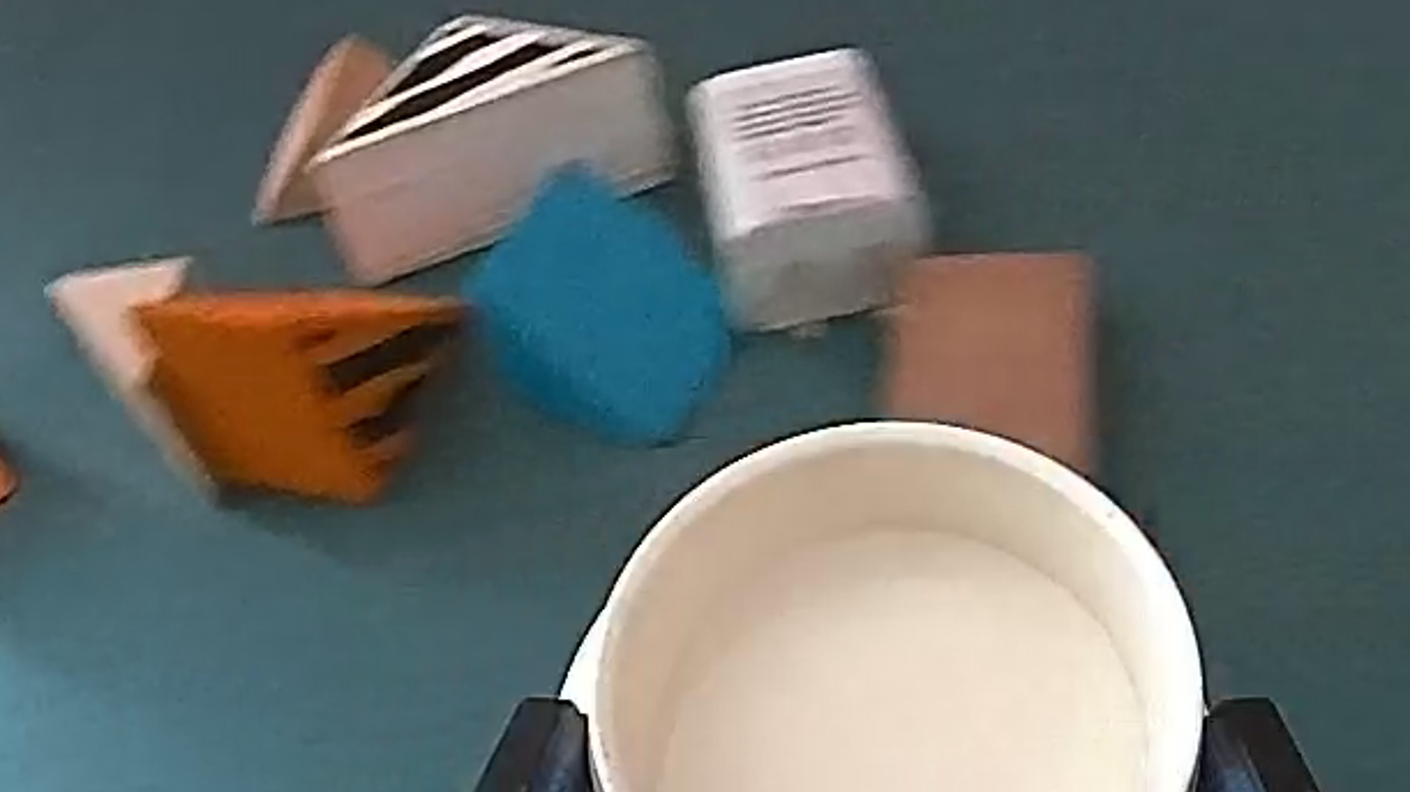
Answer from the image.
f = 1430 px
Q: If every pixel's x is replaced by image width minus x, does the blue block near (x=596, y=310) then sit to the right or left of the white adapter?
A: Right
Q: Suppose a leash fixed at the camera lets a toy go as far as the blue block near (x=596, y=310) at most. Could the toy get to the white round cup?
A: Yes
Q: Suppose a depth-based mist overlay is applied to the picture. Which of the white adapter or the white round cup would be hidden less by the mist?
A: The white round cup
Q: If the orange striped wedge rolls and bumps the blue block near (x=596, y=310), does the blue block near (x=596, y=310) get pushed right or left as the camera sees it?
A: Right
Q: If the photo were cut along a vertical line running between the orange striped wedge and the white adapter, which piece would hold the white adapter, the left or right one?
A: Right
